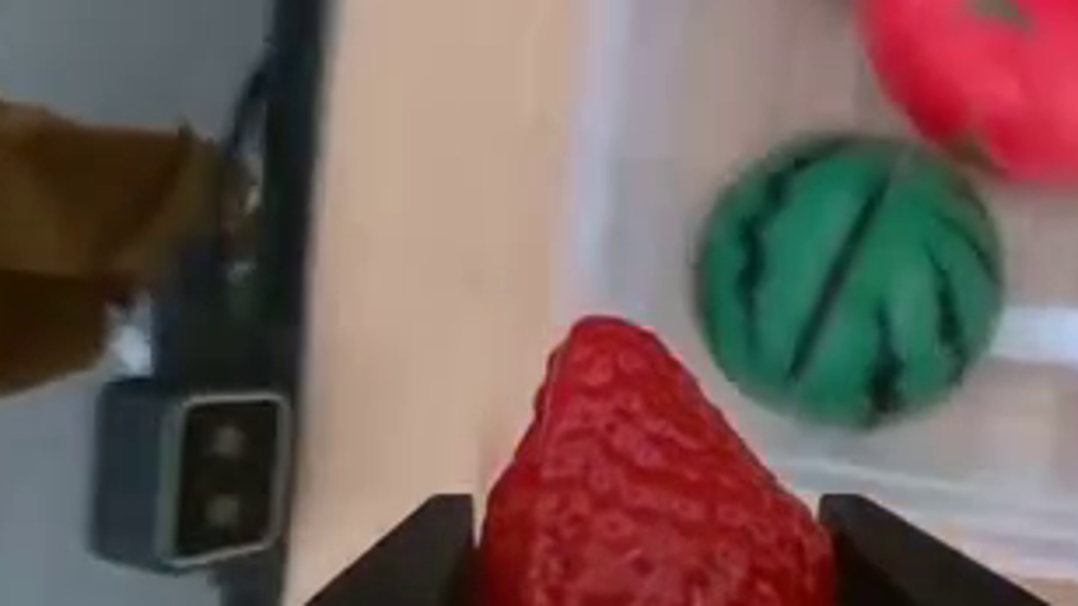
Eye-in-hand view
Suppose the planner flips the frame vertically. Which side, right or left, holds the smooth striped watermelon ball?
right

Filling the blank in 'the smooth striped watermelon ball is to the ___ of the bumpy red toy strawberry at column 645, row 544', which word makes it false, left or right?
left

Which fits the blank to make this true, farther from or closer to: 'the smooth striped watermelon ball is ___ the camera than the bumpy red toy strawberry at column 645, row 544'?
farther from

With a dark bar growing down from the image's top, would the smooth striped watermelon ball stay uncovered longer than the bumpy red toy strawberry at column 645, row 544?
no

